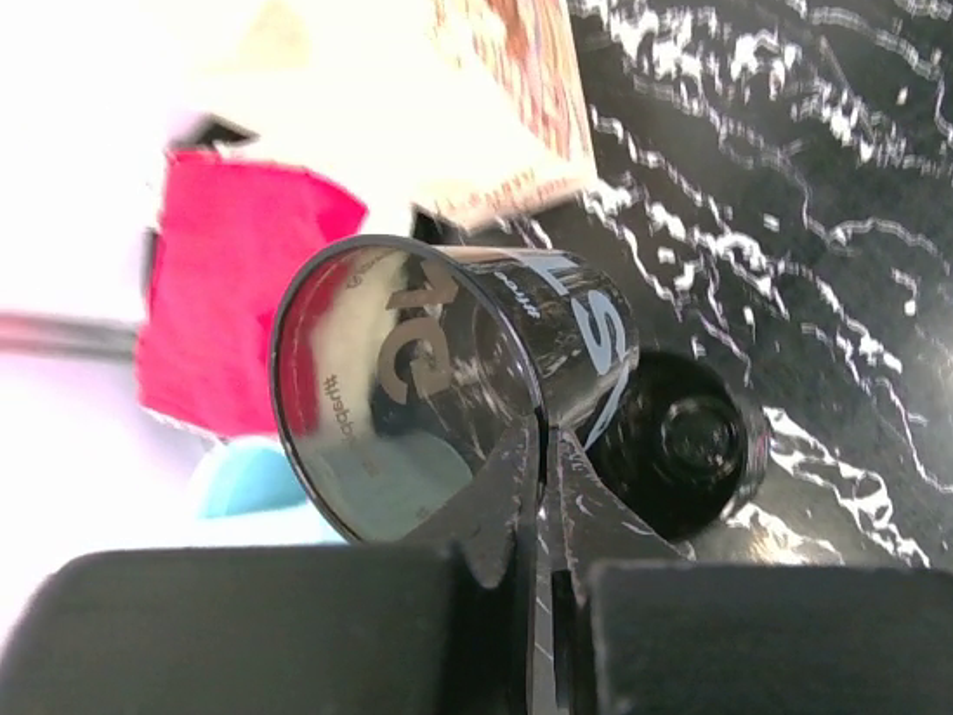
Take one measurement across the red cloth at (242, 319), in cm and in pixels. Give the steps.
True span ≈ 22.4 cm
Edge pixels: (221, 435), (272, 164)
Apparent span = √((272 − 221)² + (435 − 164)²) = 276 px
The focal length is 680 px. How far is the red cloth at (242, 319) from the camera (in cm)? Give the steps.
Depth = focal length × true span / apparent span = 680 × 22.4 / 276 = 55.2 cm
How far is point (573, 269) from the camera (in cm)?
21.5
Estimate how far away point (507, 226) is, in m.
0.505
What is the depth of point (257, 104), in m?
0.317
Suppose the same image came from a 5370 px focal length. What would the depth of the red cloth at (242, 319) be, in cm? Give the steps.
Depth = focal length × true span / apparent span = 5370 × 22.4 / 276 = 435.8 cm
